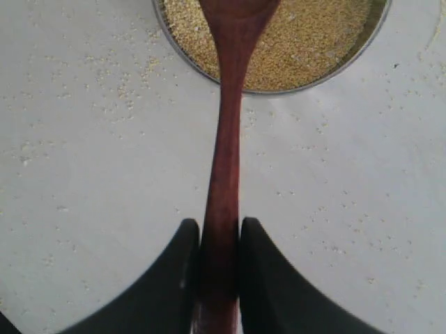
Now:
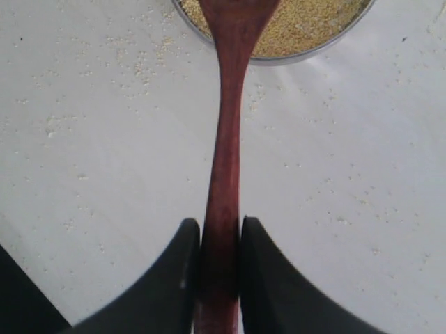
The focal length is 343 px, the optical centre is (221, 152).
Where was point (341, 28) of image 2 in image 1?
[338, 60]
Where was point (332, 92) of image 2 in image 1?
[325, 119]
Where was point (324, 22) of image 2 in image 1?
[321, 53]
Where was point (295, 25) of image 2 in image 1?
[290, 55]
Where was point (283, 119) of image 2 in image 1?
[275, 146]
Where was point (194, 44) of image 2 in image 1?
[182, 67]
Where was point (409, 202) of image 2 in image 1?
[401, 230]
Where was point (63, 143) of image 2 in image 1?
[39, 172]
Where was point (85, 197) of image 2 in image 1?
[64, 229]
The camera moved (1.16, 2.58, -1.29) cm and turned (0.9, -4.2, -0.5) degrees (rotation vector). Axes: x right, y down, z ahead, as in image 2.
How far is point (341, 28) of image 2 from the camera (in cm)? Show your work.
Match in image 1: (338, 60)
Lens distortion: small
Corrected for the turn = (338, 60) rotated by (-0.9, 4.2, 0.5) degrees = (367, 64)
Parallax in y = 64 - 28 = 36 px
Pixels from centre = 64 - 152 = -88 px
Depth = (focal length × move down - pixels from centre × move ahead) / parallax = (343 × 2.58 - (-88) × (-1.29)) / 36 = (884.94 - 113.52) / 36 = 771.42 / 36 = 21.4 cm
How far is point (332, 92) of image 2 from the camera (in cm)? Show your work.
Match in image 1: (325, 119)
Lens distortion: small
Corrected for the turn = (325, 119) rotated by (-0.9, 4.2, 0.5) degrees = (353, 125)
Parallax in y = 125 - 92 = 33 px
Pixels from centre = 125 - 152 = -27 px
Depth = (focal length × move down - pixels from centre × move ahead) / parallax = (343 × 2.58 - (-27) × (-1.29)) / 33 = (884.94 - 34.83) / 33 = 850.11 / 33 = 25.8 cm
